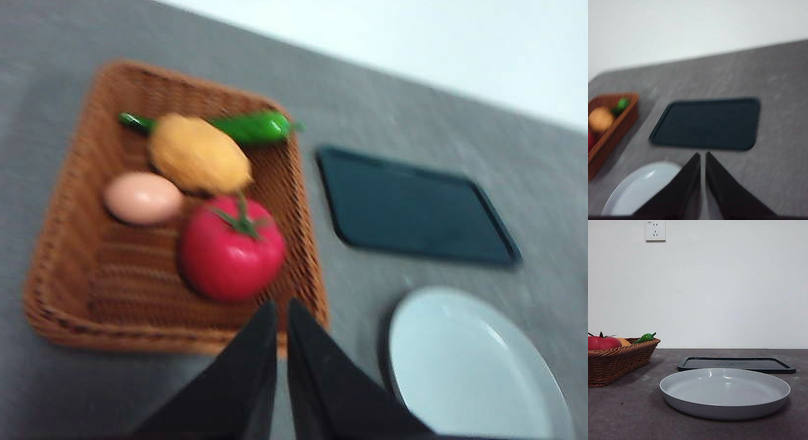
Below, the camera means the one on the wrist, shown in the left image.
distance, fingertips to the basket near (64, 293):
215 mm
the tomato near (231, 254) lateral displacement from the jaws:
36 mm left
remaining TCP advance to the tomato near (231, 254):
171 mm
